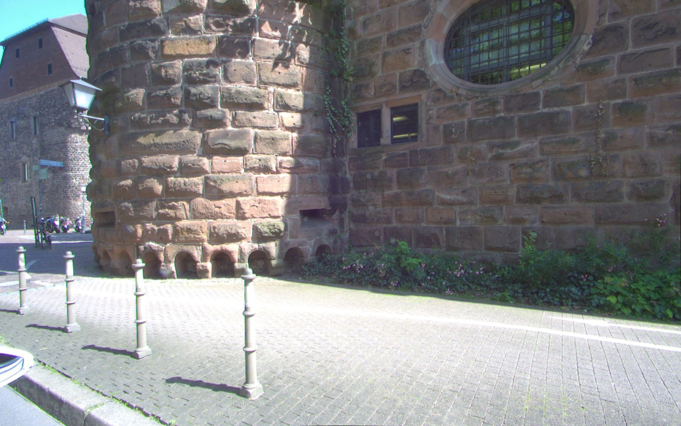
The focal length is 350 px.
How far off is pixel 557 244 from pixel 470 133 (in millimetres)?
2474

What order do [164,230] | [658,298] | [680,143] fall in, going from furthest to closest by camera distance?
1. [164,230]
2. [680,143]
3. [658,298]

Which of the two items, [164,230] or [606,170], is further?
[164,230]

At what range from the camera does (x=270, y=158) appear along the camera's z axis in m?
6.96

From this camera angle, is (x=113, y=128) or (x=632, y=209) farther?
(x=113, y=128)

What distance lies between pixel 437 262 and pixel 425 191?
1541mm

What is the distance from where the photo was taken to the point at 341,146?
25.9 ft

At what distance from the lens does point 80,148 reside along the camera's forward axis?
115 feet

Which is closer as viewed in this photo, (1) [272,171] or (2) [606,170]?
(2) [606,170]

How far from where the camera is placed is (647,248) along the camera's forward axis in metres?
5.42

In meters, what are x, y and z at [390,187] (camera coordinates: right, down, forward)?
(1.08, -0.67, 7.62)

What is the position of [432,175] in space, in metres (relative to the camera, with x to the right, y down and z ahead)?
(1.87, -0.86, 7.11)

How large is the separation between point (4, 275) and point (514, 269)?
34.7 ft

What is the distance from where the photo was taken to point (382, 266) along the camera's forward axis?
20.4 ft

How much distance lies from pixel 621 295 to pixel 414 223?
3575mm

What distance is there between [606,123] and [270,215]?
19.9ft

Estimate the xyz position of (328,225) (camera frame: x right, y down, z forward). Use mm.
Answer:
(-281, 140, 7891)

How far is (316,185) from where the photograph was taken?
7438mm

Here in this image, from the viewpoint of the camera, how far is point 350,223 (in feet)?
26.8

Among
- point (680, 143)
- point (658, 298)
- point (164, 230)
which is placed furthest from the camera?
point (164, 230)

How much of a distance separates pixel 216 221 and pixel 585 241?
257 inches

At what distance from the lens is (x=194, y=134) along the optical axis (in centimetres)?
670

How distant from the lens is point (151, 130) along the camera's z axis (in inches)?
270
